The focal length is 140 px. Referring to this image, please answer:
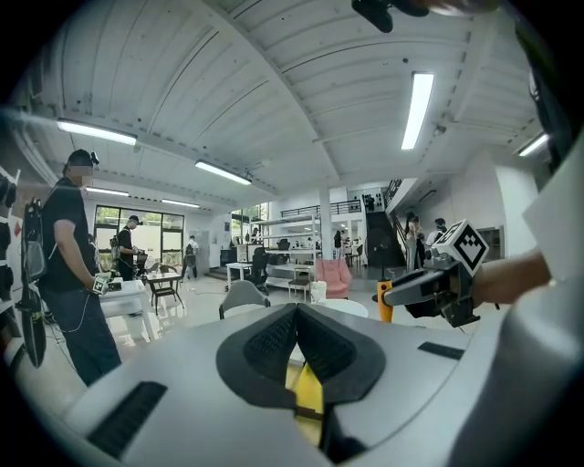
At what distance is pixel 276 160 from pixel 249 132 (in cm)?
86.6

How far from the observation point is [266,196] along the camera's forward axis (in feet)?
14.253

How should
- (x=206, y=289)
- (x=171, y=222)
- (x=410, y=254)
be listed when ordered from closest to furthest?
(x=410, y=254) < (x=206, y=289) < (x=171, y=222)

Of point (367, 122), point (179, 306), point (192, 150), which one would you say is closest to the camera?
point (367, 122)

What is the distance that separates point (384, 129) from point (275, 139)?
1753 mm

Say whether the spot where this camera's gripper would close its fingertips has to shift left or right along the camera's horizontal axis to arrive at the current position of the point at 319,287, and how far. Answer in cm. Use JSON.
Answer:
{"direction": "right", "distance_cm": 21.2}

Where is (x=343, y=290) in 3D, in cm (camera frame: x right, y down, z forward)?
(87.3, 99.3, 226.4)

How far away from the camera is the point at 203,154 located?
6.897ft

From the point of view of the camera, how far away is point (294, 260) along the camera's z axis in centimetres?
533.6

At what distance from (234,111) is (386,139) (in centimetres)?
237.4

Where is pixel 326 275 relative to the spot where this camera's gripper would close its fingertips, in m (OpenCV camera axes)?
(0.653, 0.785, 2.631)

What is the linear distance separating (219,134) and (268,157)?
1.010 m

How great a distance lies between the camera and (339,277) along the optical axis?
8.604ft

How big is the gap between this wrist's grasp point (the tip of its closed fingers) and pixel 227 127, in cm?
240.7

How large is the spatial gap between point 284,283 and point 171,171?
388.7cm

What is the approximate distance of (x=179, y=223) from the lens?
170.32 inches

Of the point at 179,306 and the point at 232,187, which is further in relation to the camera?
the point at 232,187

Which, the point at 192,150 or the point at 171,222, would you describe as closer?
the point at 192,150

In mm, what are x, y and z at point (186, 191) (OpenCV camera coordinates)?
(-3203, -1297, 3409)

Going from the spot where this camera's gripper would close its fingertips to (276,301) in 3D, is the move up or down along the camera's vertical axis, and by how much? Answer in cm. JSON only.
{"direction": "down", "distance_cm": 137.5}

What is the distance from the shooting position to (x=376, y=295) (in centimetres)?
252.6

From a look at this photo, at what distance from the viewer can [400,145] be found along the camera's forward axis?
6.197 ft

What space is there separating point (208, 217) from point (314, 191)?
167.10 inches

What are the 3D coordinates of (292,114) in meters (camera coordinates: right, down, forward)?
(-0.022, -1.600, 1.495)

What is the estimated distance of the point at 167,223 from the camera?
3964mm

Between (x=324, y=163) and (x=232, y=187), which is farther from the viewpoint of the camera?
(x=232, y=187)

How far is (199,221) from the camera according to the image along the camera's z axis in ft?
15.558
